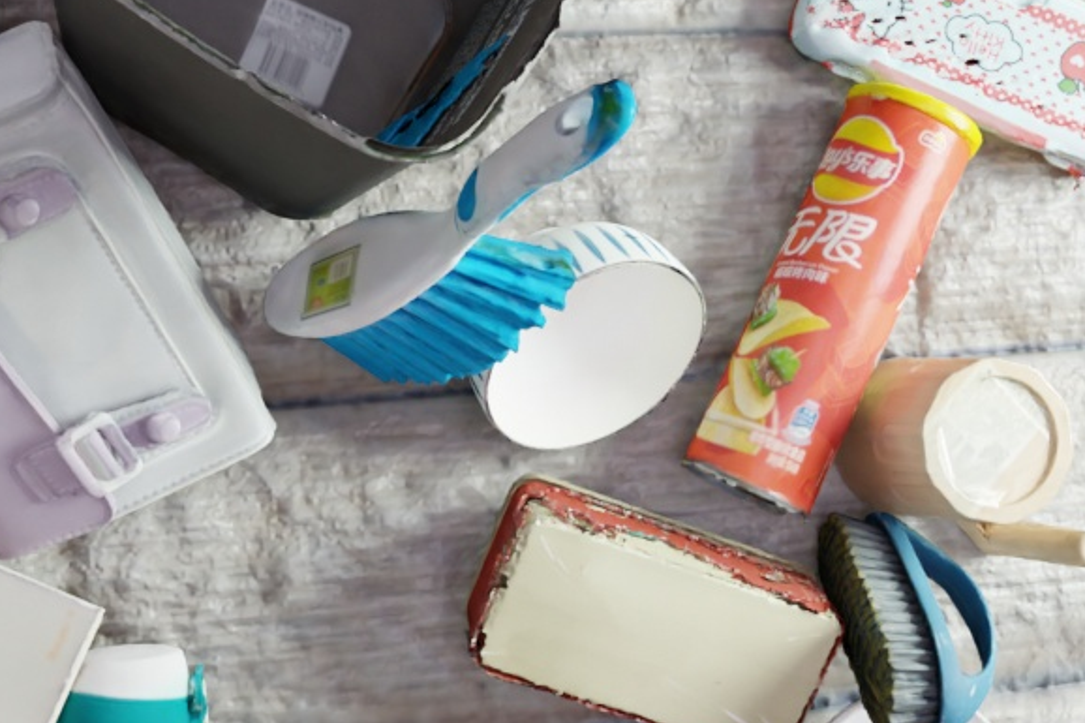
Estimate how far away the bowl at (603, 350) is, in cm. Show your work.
Edge pixels: (635, 228), (540, 450)
Actual size across the line of sight ≈ 11.5 cm
Apparent size = √((635 - 540)² + (450 - 228)²) = 241 px
Focal length ≈ 1720 px
Depth = focal length · actual size / apparent size = 1720 · 11.5 / 241 = 82.1 cm
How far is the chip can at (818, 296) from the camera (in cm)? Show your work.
Edge pixels: (926, 94), (743, 491)
Actual size across the line of sight ≈ 21.9 cm
Apparent size = √((926 - 743)² + (491 - 94)²) = 437 px
Depth = focal length · actual size / apparent size = 1720 · 21.9 / 437 = 86.2 cm
